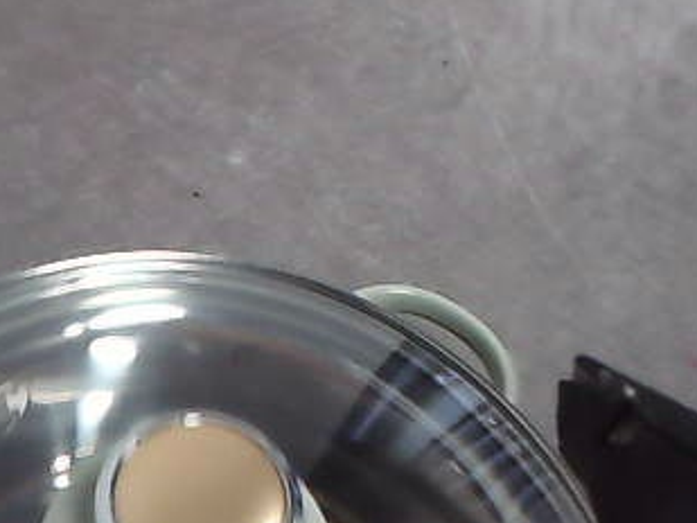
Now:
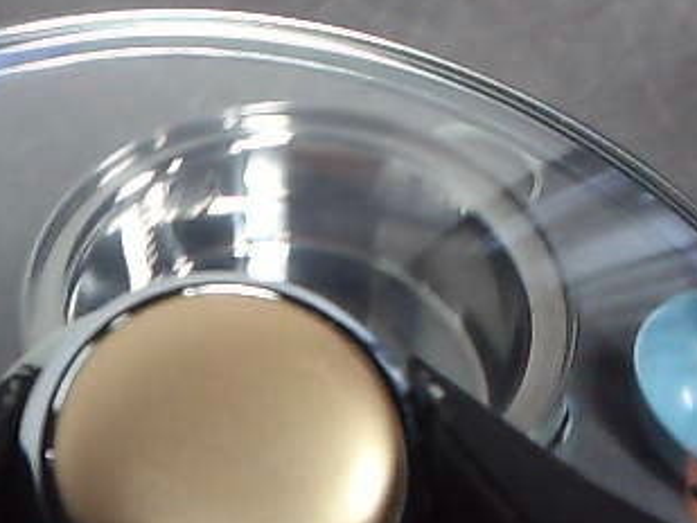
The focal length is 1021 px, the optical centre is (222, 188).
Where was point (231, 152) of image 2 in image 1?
out of view
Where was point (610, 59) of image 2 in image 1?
[483, 160]
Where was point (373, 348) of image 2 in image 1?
moved
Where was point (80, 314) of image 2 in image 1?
out of view
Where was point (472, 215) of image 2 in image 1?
out of view
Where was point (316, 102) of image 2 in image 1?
out of view
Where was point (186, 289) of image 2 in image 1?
moved
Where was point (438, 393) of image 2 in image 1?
on the gripper
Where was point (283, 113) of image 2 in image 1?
out of view
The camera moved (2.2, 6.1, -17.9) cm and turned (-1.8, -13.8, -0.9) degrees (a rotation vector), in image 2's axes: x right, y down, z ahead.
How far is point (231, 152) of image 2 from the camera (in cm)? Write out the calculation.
In image 1: out of view, so can't triangulate
Depth by eye ≈ 19.2 cm
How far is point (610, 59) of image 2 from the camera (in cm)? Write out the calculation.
In image 1: (483, 160)
Lens distortion: small
With the camera's turn undone = (483, 160) rotated by (1.8, 13.8, 0.9) degrees = (769, 130)
Disparity in x = 769 − 610 = 159 px
Pixels from centre = 769 − 222 = 547 px
Depth = (focal length × move right − pixels from centre × move ahead) / disparity = (1021 × 2.2 − 547 × (-17.9)) / 159 = (2246.2 − (-9791.3)) / 159 = 12037.5 / 159 = 75.7 cm
